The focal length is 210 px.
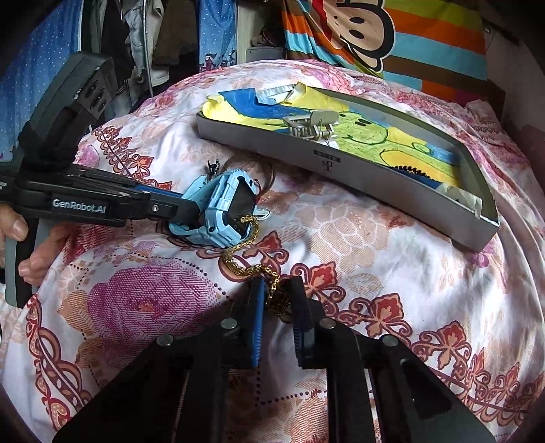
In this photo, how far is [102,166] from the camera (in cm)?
19.8

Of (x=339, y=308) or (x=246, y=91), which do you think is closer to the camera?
(x=339, y=308)

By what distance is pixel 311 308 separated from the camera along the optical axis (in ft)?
0.30

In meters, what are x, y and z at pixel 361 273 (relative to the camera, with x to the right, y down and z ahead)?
(0.055, 0.027, 0.122)

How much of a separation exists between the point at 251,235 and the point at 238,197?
2.8 cm

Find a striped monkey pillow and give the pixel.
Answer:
[391,34]

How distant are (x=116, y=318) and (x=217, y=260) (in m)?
0.08

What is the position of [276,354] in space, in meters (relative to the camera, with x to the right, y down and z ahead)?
(0.001, 0.063, 0.094)

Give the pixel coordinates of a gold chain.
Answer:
(247, 271)

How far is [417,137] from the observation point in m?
0.27

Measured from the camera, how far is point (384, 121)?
29.5cm

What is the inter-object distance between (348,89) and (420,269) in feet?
2.55

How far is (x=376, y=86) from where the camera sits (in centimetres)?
81.1

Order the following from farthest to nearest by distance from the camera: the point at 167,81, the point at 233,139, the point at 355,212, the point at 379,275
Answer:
the point at 167,81 > the point at 233,139 > the point at 355,212 > the point at 379,275

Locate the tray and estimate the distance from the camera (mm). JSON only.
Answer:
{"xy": [374, 177], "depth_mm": 144}

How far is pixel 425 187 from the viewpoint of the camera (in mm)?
119

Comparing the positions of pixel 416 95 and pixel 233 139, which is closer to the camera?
pixel 233 139

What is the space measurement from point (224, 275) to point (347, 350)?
7.7cm

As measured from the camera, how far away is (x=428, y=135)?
256 mm

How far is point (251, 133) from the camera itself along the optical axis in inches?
7.39
